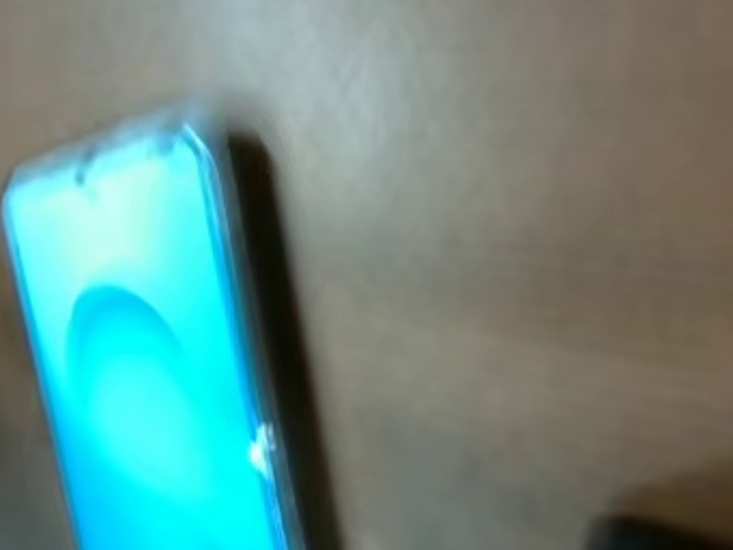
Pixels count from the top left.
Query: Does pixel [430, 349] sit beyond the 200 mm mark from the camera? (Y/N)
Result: N
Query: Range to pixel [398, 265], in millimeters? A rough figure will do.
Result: Close to 109 mm.
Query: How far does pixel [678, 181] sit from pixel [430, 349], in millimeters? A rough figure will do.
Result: approx 41 mm
